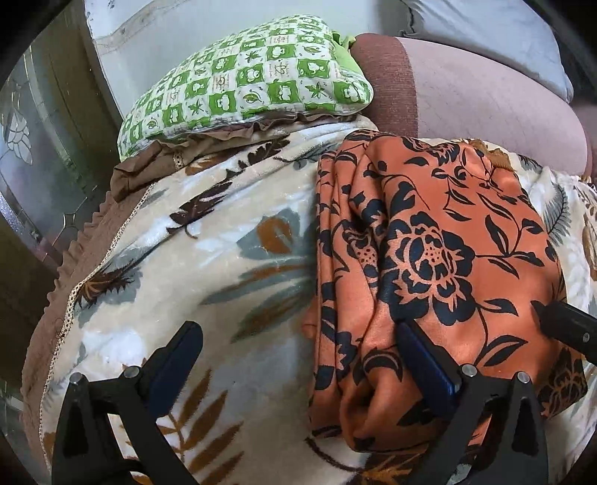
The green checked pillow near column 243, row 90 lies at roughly 10.4 inches from the camera.
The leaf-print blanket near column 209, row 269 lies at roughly 7.6 inches from the camera.
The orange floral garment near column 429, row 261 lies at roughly 4.2 inches from the camera.
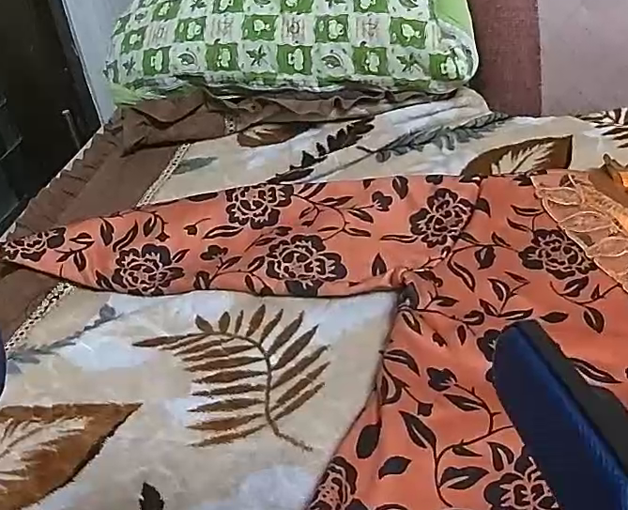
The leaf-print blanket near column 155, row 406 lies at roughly 16.5 inches from the camera.
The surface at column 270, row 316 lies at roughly 19.2 inches from the camera.
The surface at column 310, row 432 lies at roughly 15.4 inches from the camera.
